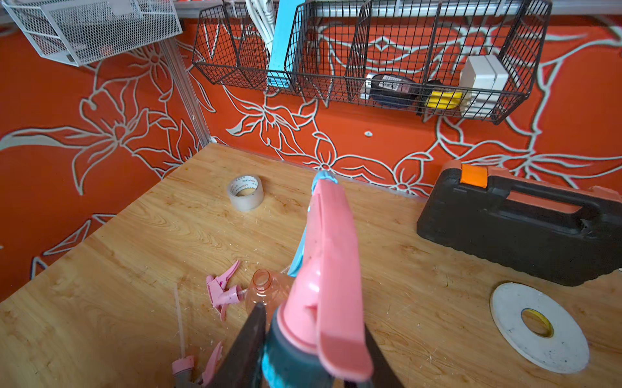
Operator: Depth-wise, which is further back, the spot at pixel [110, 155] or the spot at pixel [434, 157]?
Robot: The spot at pixel [110, 155]
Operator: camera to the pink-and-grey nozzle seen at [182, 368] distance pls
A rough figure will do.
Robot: 34 cm
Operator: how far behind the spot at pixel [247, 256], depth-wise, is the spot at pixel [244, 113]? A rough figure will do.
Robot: 22 cm
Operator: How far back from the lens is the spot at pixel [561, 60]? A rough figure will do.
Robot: 34 cm
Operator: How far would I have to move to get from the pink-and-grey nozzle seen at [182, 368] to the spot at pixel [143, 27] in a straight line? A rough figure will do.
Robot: 63 cm
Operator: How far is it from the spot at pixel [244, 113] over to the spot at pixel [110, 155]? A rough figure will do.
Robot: 39 cm
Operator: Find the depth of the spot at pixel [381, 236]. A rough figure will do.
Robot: 51 cm
